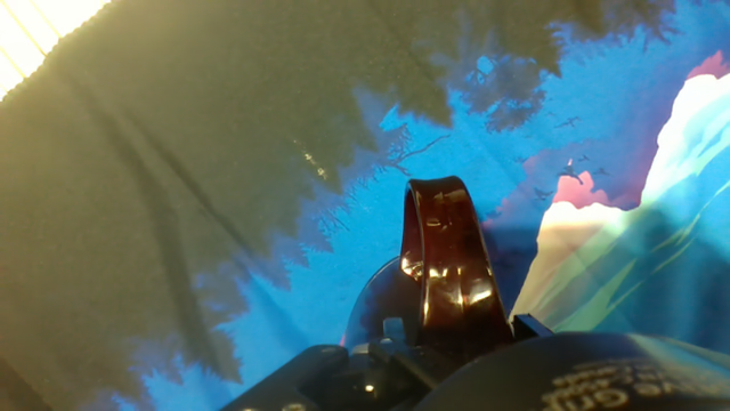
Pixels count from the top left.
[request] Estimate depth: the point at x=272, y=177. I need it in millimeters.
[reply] Approximately 436 mm.
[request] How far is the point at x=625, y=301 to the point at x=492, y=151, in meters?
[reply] About 0.168 m apart.
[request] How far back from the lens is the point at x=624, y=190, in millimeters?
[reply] It's about 431 mm away.
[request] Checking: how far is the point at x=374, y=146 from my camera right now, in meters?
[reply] Close to 0.434 m.
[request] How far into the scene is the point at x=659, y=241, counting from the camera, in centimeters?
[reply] It's about 43.1 cm away.
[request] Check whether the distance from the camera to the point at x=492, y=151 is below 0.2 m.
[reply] no
